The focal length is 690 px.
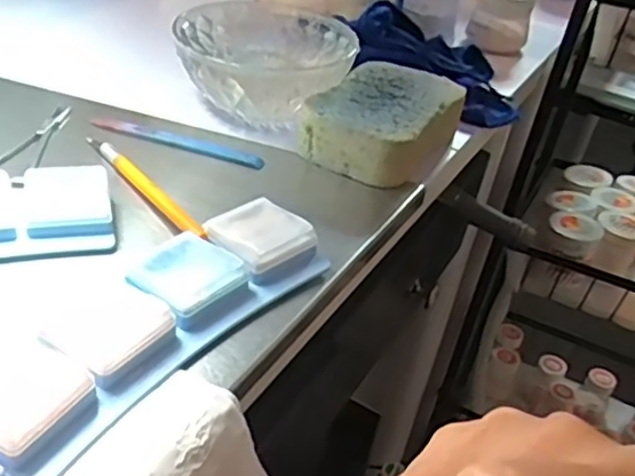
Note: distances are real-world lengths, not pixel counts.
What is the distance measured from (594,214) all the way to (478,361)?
262 mm

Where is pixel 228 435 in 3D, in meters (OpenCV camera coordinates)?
(-0.035, 0.077, 0.265)

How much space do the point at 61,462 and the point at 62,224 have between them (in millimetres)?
137

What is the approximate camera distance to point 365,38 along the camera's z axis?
52.8cm

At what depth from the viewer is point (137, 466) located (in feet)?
0.776

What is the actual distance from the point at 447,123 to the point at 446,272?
32.0 cm

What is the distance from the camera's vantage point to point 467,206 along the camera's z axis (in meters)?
0.536

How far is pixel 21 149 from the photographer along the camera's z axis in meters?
0.410

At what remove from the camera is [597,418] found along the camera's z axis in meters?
0.932

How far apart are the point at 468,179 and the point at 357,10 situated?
203 mm

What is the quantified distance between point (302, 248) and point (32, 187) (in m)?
0.143

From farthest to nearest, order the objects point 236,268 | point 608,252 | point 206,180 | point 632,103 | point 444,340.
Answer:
point 632,103 > point 444,340 > point 608,252 > point 206,180 > point 236,268

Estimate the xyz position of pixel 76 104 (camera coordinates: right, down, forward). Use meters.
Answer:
(-0.161, -0.088, 0.460)

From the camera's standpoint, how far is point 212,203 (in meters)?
0.388

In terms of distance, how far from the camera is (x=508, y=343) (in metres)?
0.980

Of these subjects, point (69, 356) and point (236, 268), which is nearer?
point (69, 356)

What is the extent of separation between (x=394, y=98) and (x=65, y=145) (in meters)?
0.210

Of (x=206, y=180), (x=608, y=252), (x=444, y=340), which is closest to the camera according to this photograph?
(x=206, y=180)

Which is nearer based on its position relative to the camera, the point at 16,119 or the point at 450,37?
the point at 16,119

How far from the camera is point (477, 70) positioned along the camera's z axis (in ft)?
1.865

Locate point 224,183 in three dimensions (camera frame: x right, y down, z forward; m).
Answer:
(-0.054, -0.031, 0.403)

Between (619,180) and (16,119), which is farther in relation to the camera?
(619,180)

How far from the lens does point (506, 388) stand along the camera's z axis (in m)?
0.943
